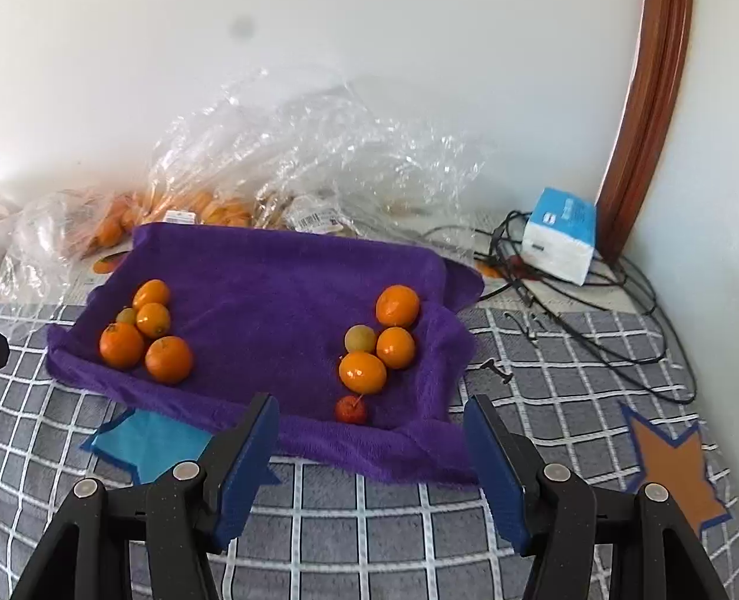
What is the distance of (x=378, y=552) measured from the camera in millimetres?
189

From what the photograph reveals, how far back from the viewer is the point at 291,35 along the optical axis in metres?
0.353

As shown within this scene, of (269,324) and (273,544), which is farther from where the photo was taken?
(269,324)

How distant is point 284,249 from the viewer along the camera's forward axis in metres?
0.372

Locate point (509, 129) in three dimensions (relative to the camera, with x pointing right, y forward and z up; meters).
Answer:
(0.194, 0.439, 0.238)

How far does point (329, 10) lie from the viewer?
33.4 cm

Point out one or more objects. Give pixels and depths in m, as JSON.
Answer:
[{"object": "small green-brown fruit", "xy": [126, 314], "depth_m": 0.288}, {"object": "purple towel", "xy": [276, 284], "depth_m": 0.358}, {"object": "yellow-green fruit", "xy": [360, 338], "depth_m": 0.288}, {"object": "tiny red fruit", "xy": [351, 408], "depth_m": 0.245}]

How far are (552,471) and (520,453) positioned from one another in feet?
0.034

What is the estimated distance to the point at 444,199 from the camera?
0.428 metres

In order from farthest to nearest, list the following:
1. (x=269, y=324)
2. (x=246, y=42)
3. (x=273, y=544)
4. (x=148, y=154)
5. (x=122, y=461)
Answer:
(x=148, y=154)
(x=246, y=42)
(x=269, y=324)
(x=122, y=461)
(x=273, y=544)

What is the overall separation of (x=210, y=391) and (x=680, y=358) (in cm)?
53.8

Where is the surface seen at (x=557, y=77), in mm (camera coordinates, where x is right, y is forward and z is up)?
(257, 383, 309)

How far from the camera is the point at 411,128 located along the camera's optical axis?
368 mm

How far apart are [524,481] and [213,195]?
45.4 centimetres

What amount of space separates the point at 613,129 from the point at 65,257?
77.4cm

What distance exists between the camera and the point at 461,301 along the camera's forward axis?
0.351 m

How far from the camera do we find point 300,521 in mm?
202

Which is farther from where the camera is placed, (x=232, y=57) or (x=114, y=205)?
(x=114, y=205)
